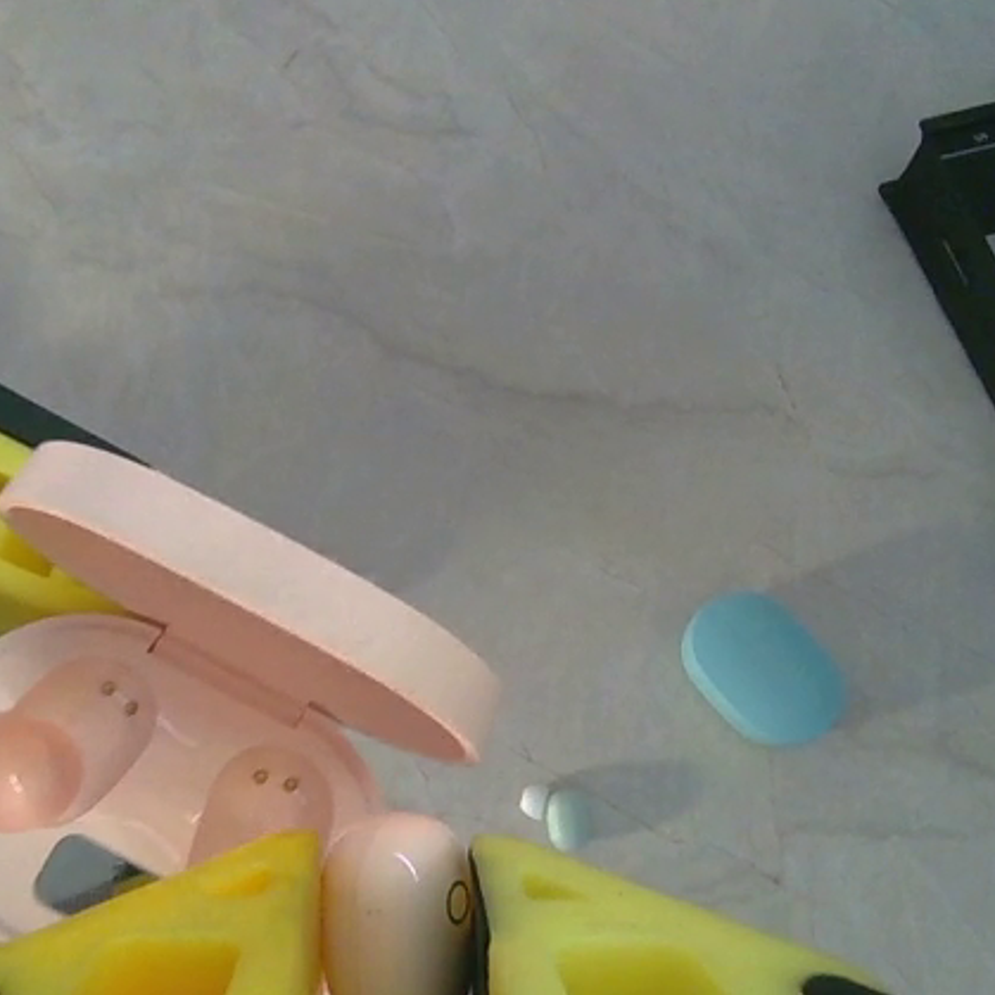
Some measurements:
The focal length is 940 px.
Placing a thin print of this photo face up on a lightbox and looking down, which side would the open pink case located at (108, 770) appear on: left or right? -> Left
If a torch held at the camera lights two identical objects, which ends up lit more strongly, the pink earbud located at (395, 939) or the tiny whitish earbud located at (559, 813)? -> The pink earbud
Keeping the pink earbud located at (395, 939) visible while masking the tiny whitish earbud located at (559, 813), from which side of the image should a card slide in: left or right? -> Right
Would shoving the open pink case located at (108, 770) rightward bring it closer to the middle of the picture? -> Yes
